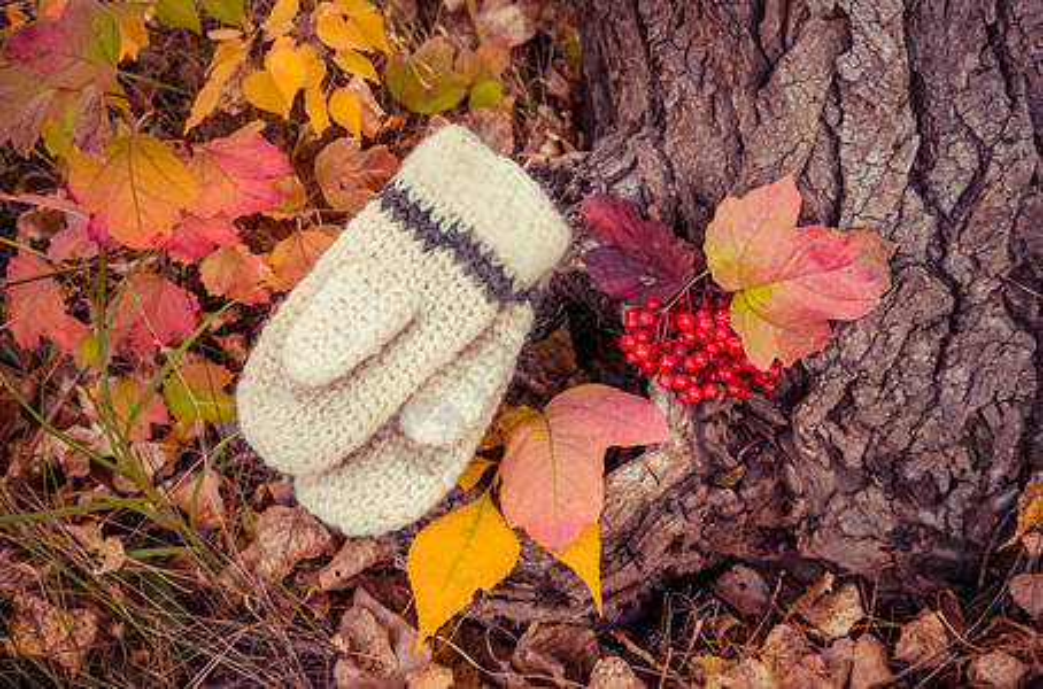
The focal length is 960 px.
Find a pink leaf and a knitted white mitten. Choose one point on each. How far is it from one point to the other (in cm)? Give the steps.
Pink leaf: at (570, 460), depth ≈ 57.2 cm
Knitted white mitten: at (398, 306), depth ≈ 54.7 cm
Difference in the image plane ≈ 13.5 cm
Depth difference = 57.2 - 54.7 = 2.5 cm
Straight-line distance = √(difference in the image plane² + depth difference²) = √(13.5² + 2.5²) = 13.7 cm
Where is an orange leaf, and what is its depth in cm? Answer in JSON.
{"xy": [791, 274], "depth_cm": 54.2}
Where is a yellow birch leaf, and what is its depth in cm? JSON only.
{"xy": [458, 561], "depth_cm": 58.3}
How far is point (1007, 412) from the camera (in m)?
0.60
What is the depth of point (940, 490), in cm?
63.0
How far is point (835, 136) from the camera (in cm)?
55.0
